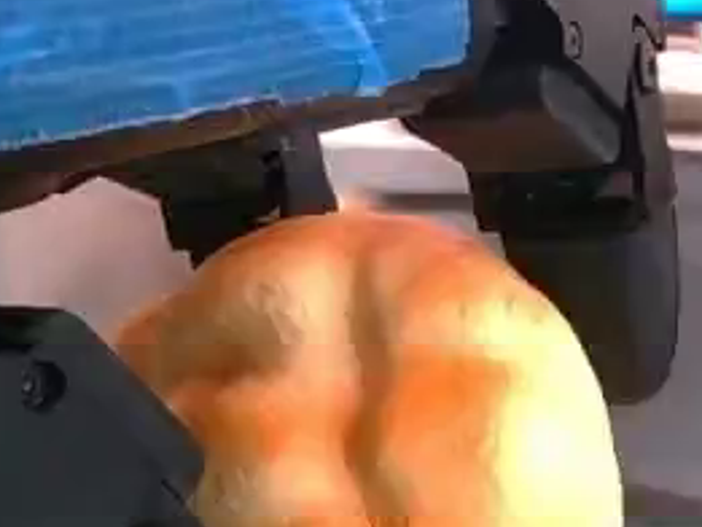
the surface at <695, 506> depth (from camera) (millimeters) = 1049
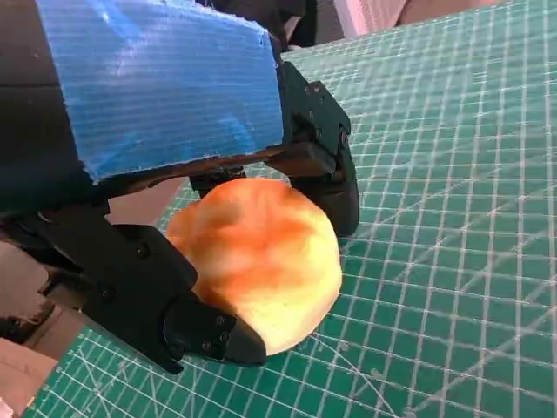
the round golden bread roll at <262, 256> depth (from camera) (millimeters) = 118
